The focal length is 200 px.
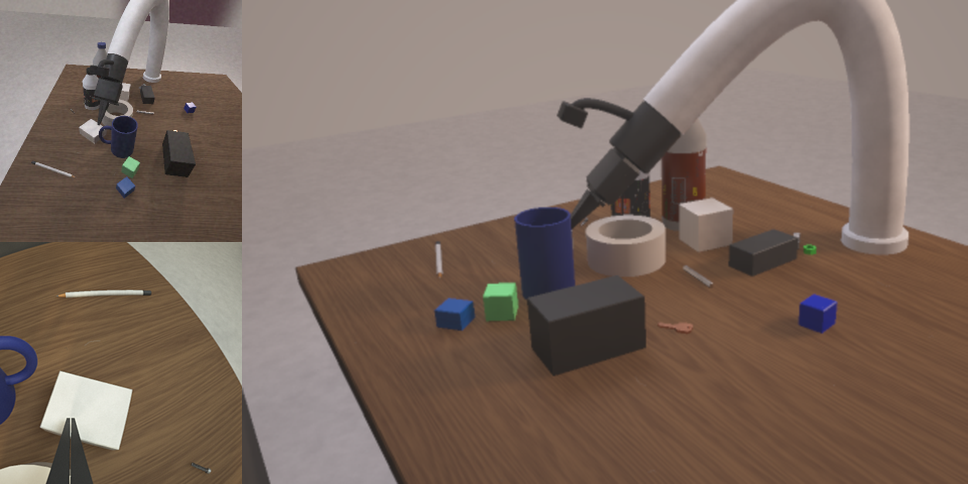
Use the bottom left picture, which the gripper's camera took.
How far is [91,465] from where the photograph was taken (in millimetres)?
168

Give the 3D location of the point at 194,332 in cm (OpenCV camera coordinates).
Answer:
(10.4, -4.1, 26.2)

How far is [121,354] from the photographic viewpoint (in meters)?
0.226

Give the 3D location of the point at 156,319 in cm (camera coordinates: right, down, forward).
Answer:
(5.0, -5.8, 25.9)

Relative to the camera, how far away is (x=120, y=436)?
0.513 feet

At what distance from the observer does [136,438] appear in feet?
0.615

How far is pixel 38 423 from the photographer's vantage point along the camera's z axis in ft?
0.572

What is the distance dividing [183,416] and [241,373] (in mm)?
1185

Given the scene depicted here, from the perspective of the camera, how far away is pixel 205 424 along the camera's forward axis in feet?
0.681

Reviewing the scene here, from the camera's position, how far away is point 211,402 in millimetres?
221

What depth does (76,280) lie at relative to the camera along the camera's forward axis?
10.59 inches

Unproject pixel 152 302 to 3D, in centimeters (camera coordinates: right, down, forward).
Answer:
(4.8, -8.5, 27.2)

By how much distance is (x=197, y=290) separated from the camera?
4.633 feet
